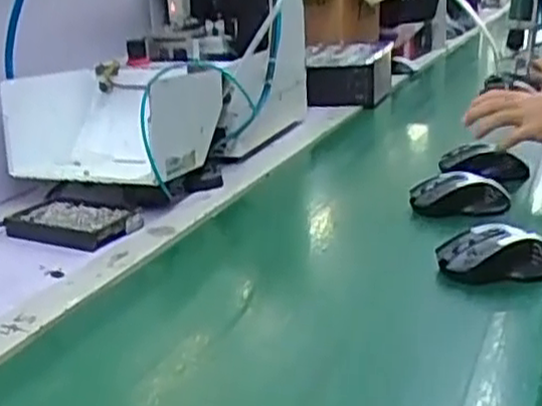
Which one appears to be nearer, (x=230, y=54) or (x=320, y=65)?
(x=230, y=54)

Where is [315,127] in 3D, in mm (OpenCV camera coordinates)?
(83, -142, 1412)

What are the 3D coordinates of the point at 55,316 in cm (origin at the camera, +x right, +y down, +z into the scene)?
(-19.0, 10.0, 66.2)

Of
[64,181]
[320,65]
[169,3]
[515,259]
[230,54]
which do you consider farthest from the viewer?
[320,65]

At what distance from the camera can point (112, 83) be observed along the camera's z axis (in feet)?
3.603

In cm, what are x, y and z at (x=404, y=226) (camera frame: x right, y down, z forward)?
(15.6, 2.8, 88.6)

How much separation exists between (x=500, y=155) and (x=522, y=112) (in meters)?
0.062

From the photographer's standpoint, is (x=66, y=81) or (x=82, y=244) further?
(x=66, y=81)

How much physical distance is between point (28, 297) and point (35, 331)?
0.063 m

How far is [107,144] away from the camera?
3.445 feet

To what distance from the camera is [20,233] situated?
86.4 cm

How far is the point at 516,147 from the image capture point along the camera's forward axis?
0.975 meters

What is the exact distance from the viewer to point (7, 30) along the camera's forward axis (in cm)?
86.8

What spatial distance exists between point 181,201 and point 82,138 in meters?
0.182

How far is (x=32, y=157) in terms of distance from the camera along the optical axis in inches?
38.44

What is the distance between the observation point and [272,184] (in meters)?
1.050

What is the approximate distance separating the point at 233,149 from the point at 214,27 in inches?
7.27

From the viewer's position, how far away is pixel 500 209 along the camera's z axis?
87.8cm

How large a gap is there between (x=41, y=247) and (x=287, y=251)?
34.3 centimetres

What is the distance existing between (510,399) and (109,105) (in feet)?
2.409

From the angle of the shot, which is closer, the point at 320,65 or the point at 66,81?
the point at 66,81

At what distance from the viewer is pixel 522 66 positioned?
1.283 meters

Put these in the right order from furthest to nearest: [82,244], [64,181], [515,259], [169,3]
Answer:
[169,3], [64,181], [82,244], [515,259]
